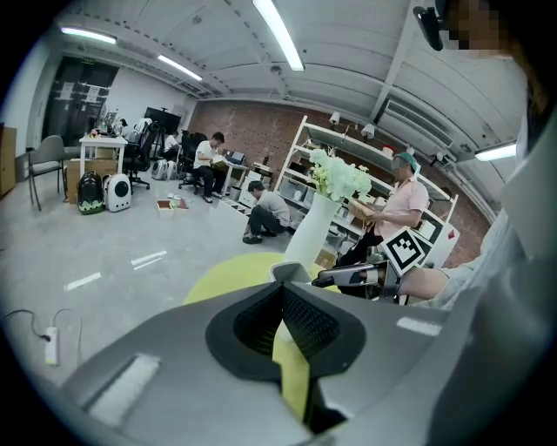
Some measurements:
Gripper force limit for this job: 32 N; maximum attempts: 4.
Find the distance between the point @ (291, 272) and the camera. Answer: Looks like 0.28 m.
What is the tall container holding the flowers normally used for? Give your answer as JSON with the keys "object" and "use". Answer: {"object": "vase", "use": "holding and displaying flowers"}
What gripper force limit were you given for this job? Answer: 32 N
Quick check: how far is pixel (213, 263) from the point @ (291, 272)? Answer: About 1.05 m, straight-line.
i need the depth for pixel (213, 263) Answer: Roughly 1.08 m.
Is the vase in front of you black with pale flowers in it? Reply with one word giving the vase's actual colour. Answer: White
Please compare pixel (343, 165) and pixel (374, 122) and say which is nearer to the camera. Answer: Looks like pixel (343, 165).
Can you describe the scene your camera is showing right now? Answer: I'm in a workshop-like room with a pale shiny floor, strip lights on the ceiling and a brick wall at the back. My dark gripper fingers are in the foreground, near a white vase of pale flowers on a yellow-green round surface. Several people are around the room, some sitting or crouching and one standing by white shelves.
